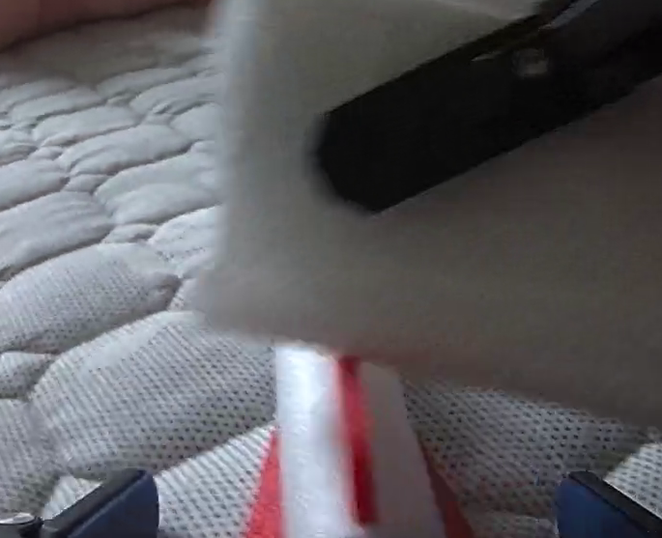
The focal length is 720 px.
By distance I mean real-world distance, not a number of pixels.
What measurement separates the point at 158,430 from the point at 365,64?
11.7cm

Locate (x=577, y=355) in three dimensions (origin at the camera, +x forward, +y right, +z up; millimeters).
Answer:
(119, 42, -15)

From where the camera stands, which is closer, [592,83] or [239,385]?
[592,83]

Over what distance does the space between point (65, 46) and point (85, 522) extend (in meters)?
0.641

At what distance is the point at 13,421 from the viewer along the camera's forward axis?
192 mm

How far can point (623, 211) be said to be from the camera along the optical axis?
0.371 ft

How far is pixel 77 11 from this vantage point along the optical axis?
718 mm

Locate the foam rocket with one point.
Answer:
(355, 489)

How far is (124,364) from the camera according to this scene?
8.27 inches

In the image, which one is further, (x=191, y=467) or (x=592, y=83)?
(x=191, y=467)

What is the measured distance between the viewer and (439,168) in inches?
4.07

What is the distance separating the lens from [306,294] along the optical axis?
12.3 centimetres

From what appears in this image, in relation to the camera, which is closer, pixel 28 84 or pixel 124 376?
pixel 124 376

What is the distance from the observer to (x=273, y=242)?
0.122 m

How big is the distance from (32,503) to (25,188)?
0.737 ft

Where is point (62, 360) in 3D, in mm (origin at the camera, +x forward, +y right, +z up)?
(216, -85, -28)

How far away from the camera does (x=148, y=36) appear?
65.8cm

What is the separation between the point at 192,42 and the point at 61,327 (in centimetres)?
43.8

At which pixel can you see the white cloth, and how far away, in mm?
(480, 208), 116 mm
